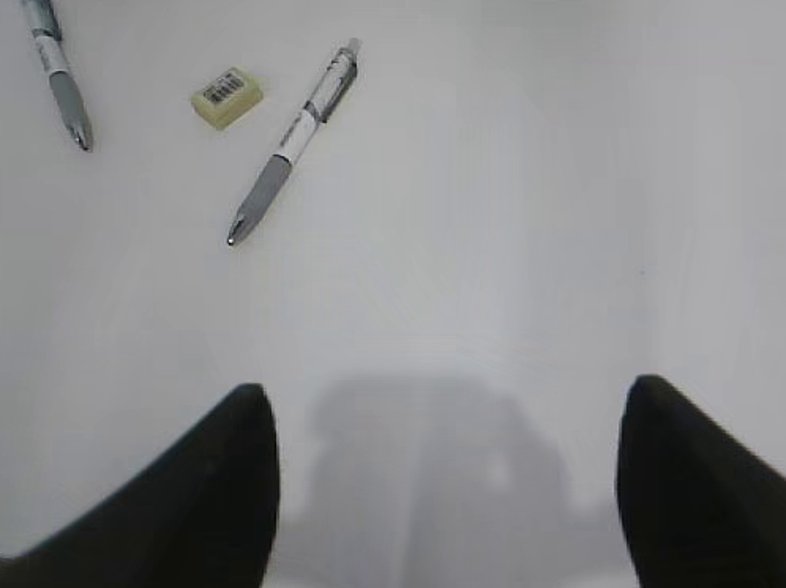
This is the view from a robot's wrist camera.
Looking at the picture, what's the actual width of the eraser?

0.023 metres.

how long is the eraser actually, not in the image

0.036 metres.

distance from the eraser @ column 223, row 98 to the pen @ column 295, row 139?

0.047 metres.

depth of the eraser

0.414 metres.

